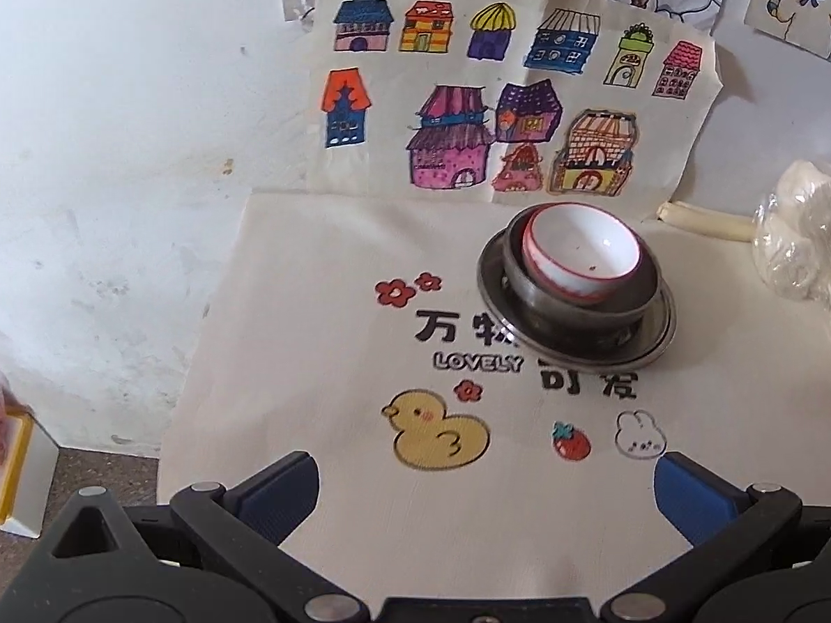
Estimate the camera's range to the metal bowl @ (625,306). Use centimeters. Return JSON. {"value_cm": 37.7}
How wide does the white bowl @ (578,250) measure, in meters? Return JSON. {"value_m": 0.086}
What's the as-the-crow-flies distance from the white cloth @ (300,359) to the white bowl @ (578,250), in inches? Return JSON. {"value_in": 8.8}
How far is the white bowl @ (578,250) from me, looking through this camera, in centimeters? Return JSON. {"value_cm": 39.0}
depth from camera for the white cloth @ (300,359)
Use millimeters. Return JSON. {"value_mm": 361}
